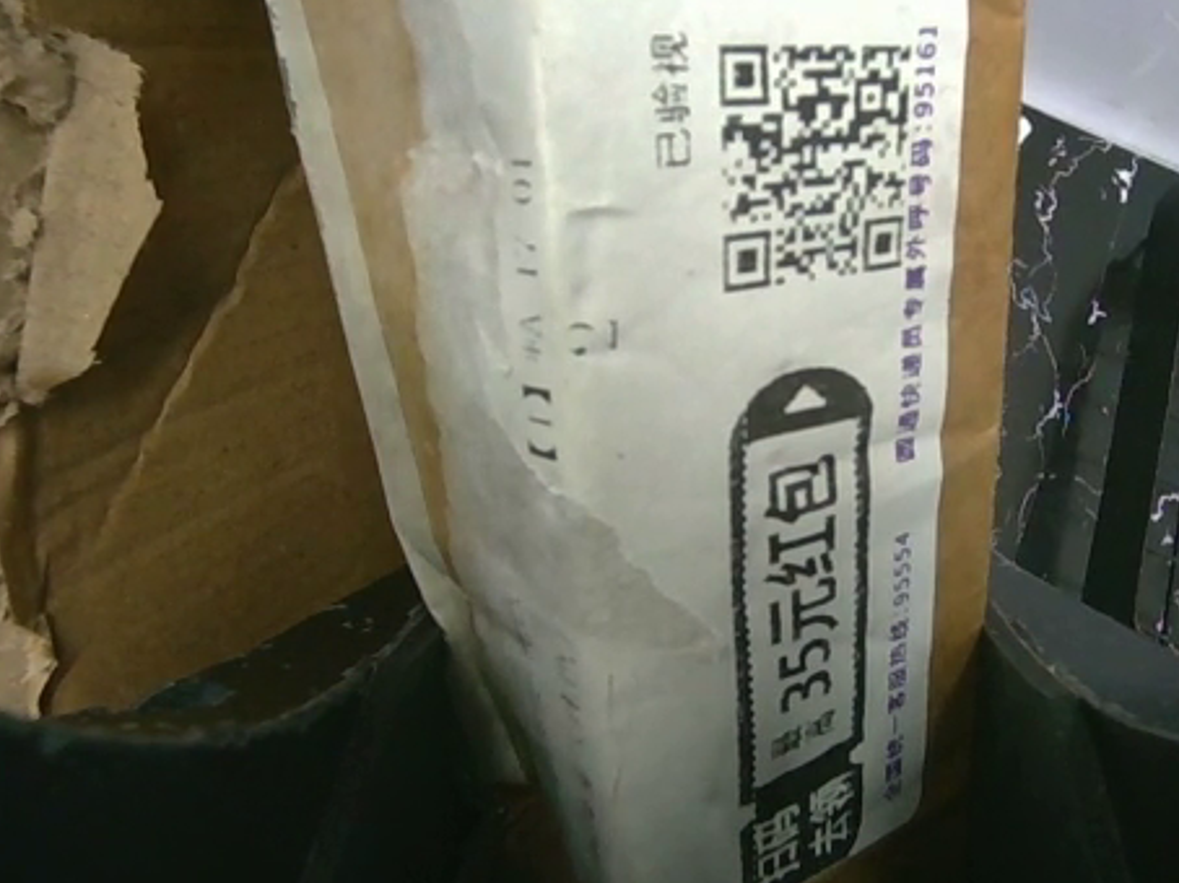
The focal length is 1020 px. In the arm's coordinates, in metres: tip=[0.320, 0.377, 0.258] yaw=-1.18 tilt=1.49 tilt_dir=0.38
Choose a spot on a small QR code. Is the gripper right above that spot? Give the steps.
Small QR code: at (811, 112)
Where the gripper would land: (709, 509)
Error right in the picture ≈ -0.004 m
Error up in the picture ≈ -0.017 m (measured in the arm's xy plane; from this camera angle, the point appears above the landing spot)
Picture right, in the arm's axes = (cos(yaw), sin(yaw)) = (cos(-1.18), sin(-1.18)) = (0.381, -0.925)
Picture up, in the arm's axes = (-sin(yaw), cos(yaw)) = (0.925, 0.381)
Move = error right * picture right + error up * picture up = -0.004 * (0.381, -0.925) + (-0.017) * (0.925, 0.381) = (-0.017, -0.003) m
Target = tip + move = (0.320, 0.377) + (-0.017, -0.003) = (0.303, 0.374) m
Length of the move = sqrt((-0.017)^2 + (-0.003)^2) = 0.017 m
Lined up (within 0.02 m)? 0.017 < 0.02, so yes
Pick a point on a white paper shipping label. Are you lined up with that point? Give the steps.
White paper shipping label: at (679, 190)
Where the gripper would land: (709, 509)
Error right in the picture ≈ -0.013 m
Error up in the picture ≈ -0.024 m (measured in the arm's xy plane; from this camera angle, the point appears above the landing spot)
Picture right, in the arm's axes = (cos(yaw), sin(yaw)) = (cos(-1.18), sin(-1.18)) = (0.381, -0.925)
Picture up, in the arm's axes = (-sin(yaw), cos(yaw)) = (0.925, 0.381)
Move = error right * picture right + error up * picture up = -0.013 * (0.381, -0.925) + (-0.024) * (0.925, 0.381) = (-0.027, 0.003) m
Target = tip + move = (0.320, 0.377) + (-0.027, 0.003) = (0.293, 0.380) m
Length of the move = sqrt((-0.027)^2 + 0.003^2) = 0.027 m
Lined up (within 0.02 m)? 0.027 >= 0.02, so no
